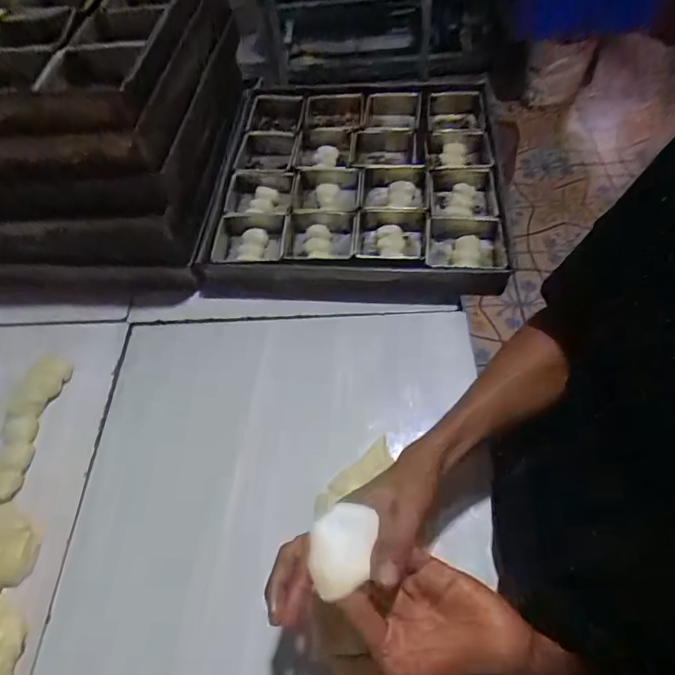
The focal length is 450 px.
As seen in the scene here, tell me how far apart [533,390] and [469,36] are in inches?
33.78

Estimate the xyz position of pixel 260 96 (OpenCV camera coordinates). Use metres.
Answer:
(-0.149, -0.466, 0.867)

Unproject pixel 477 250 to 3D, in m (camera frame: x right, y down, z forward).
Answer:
(0.218, -0.135, 0.697)

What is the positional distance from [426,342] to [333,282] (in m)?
0.16

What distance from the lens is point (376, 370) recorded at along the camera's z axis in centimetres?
64.9

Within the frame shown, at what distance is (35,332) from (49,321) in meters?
0.03

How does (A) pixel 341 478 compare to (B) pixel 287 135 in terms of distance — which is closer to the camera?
(A) pixel 341 478

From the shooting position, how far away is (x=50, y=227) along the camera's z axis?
58.7 cm

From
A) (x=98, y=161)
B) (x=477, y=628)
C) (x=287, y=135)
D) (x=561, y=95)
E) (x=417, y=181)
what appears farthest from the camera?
(x=561, y=95)

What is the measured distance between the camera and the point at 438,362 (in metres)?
0.64

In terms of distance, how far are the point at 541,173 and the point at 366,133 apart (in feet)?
6.46

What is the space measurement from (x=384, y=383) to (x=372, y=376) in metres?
0.02

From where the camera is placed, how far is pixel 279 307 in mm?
682

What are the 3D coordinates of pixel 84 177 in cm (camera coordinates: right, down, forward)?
(-29.5, -18.7, 52.2)

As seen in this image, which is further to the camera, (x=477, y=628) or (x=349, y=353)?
(x=349, y=353)

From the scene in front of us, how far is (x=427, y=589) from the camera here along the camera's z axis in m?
0.31

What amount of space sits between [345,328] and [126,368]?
1.022ft

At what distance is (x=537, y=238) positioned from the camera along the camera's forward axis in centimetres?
194.9

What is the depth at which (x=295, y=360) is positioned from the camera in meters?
0.66

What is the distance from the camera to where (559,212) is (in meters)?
2.07

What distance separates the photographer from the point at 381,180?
774 mm

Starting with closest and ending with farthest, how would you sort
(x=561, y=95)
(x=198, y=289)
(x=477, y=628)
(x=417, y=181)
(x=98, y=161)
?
1. (x=477, y=628)
2. (x=98, y=161)
3. (x=198, y=289)
4. (x=417, y=181)
5. (x=561, y=95)

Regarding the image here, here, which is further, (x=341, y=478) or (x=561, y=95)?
(x=561, y=95)
